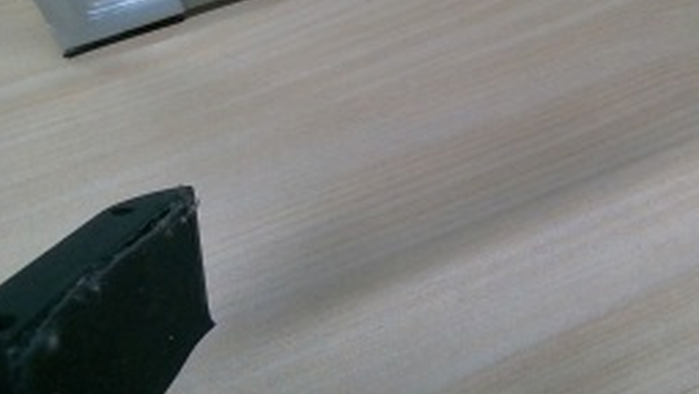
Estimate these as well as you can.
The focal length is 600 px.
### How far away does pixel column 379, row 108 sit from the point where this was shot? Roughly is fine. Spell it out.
sixteen centimetres

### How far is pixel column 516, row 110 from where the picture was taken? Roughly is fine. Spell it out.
sixteen centimetres

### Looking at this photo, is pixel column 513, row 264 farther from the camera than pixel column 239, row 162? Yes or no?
no

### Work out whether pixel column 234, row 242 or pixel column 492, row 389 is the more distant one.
pixel column 234, row 242

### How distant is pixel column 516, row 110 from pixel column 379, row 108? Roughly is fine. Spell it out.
four centimetres

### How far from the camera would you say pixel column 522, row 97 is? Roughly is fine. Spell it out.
sixteen centimetres

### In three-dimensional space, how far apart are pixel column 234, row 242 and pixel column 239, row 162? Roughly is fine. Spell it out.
two centimetres

